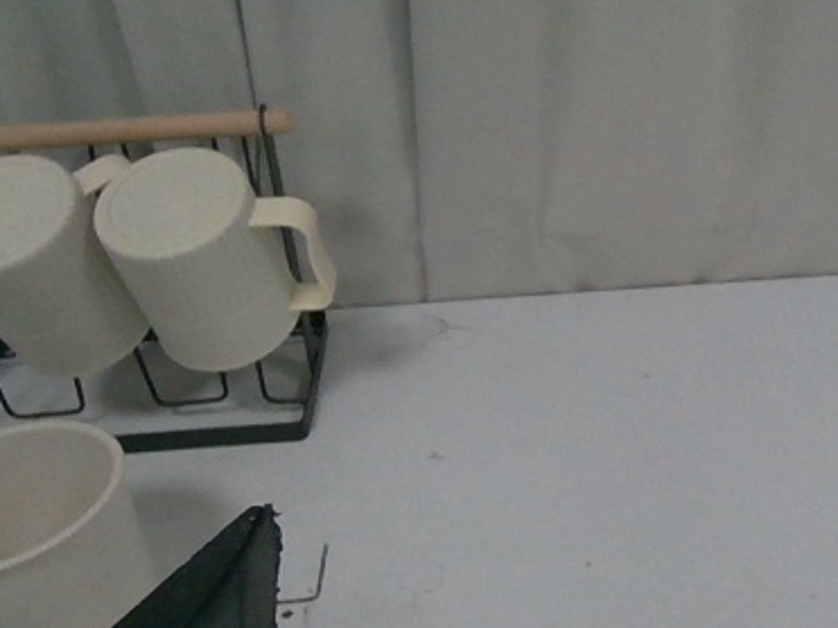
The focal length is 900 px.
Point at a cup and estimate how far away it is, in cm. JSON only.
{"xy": [181, 224], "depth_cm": 42.9}
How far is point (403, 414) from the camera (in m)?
0.55
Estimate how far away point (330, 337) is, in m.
0.63
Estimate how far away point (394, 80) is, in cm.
54.7
